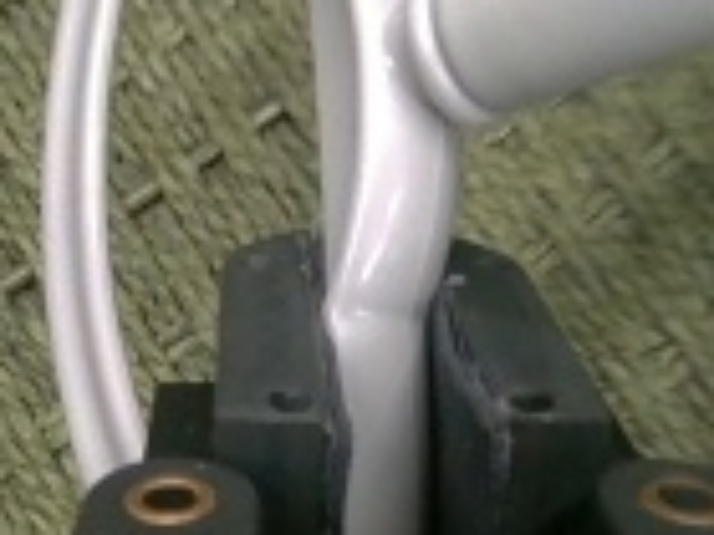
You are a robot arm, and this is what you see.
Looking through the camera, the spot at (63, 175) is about 0.122 m away.
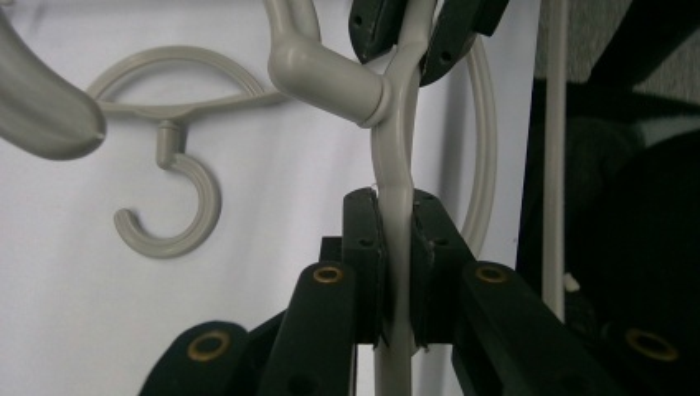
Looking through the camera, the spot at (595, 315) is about 0.256 m away.
